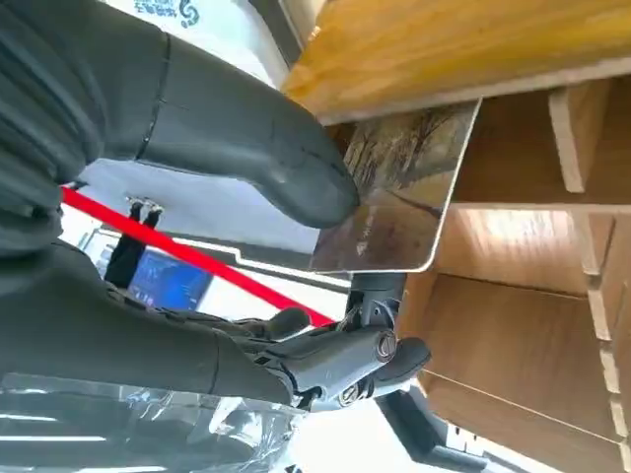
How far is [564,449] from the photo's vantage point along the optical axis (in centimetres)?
19.9

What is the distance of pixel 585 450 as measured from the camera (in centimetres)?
19.3

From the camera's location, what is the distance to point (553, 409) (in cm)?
19.0

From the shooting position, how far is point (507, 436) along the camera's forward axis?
22.2 cm

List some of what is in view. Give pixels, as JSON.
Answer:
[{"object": "card", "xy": [400, 188]}]

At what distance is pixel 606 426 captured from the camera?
17.3cm

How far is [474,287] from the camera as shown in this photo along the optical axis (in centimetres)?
24.2

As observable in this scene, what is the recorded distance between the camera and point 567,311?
0.203 meters

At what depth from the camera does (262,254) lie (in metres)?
4.923
